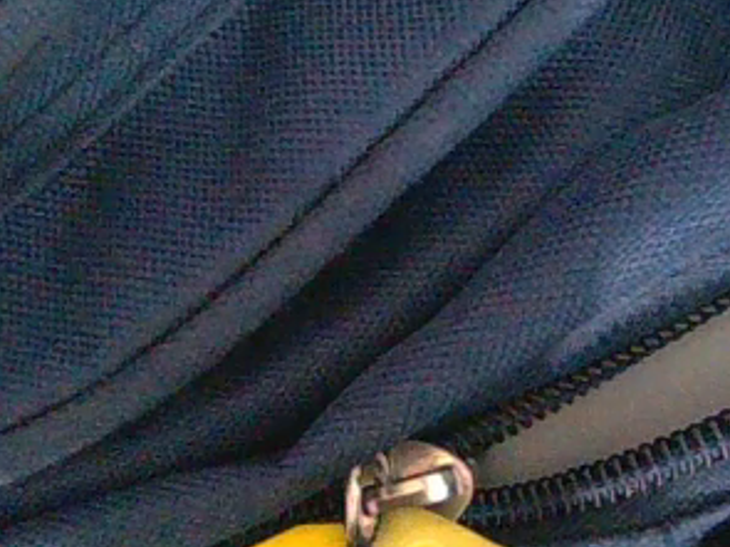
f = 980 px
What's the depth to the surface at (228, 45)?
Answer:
Approximately 0.098m.
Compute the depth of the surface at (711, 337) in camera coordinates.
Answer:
The camera is 0.107m from the surface at (711, 337).
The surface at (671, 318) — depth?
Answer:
Roughly 0.104m from the viewpoint.
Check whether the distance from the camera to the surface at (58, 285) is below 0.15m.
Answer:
yep
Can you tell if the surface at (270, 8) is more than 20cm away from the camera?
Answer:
nope
